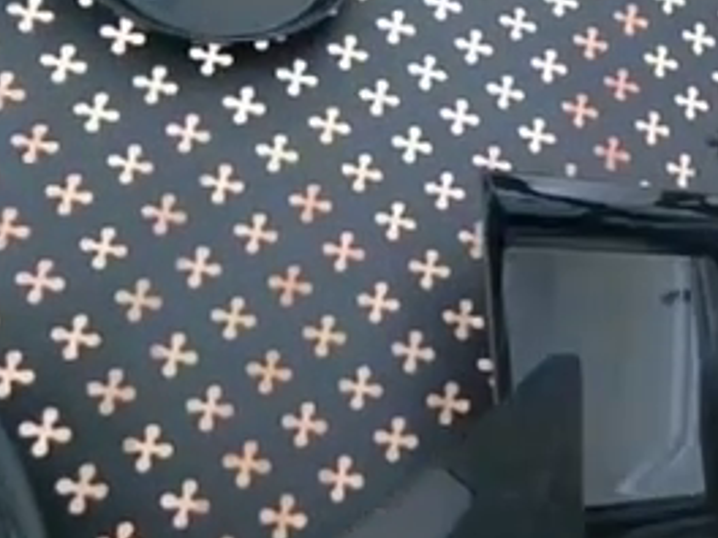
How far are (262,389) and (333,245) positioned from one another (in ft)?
0.094

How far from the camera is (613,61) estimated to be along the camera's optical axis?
0.179 m

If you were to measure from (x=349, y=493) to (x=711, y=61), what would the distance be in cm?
11.7

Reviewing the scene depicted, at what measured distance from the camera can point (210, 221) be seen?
16.8cm

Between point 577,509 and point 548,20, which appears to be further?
point 548,20

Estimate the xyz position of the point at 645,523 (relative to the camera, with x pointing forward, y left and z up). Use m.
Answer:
(0.122, -0.041, -0.037)

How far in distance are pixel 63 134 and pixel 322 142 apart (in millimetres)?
44

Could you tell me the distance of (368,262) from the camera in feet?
0.550

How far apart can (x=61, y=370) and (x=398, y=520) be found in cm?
10.7

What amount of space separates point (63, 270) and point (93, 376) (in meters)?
0.019

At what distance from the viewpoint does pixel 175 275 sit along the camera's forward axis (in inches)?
6.52

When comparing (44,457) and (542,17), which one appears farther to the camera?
(542,17)

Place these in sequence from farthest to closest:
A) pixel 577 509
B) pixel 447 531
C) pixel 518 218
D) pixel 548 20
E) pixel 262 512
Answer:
pixel 548 20, pixel 262 512, pixel 518 218, pixel 577 509, pixel 447 531

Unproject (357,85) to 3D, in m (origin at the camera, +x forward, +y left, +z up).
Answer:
(0.176, -0.001, 0.036)

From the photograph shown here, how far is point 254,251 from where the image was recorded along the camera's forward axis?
16.7 cm

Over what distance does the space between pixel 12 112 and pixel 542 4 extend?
0.102m

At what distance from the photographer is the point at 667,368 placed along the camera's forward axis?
0.130 metres

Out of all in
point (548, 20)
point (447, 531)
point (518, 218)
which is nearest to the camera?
point (447, 531)

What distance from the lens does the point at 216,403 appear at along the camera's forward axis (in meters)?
0.161

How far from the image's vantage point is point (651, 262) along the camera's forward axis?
0.442 ft

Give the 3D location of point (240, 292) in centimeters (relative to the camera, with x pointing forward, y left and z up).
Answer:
(16.5, 2.0, -0.4)

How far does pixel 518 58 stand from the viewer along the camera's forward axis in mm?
179

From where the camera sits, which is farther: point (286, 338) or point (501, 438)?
point (286, 338)
